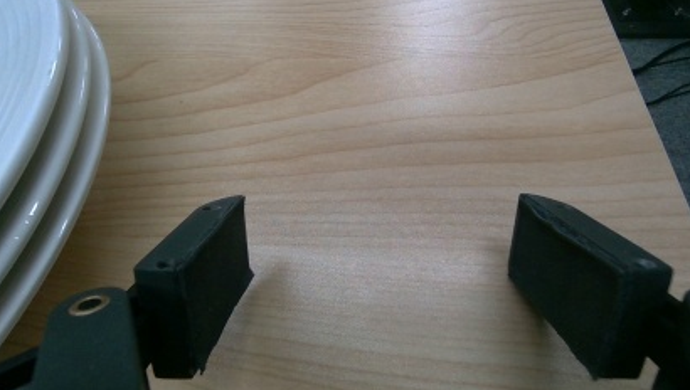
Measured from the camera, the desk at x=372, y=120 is 5 inches away.
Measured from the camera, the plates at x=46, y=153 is 3 inches away.
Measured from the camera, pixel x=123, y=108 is 6 inches away.
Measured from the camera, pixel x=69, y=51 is 4 inches away.
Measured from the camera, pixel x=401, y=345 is 4 inches away.
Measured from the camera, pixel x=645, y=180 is 5 inches away.
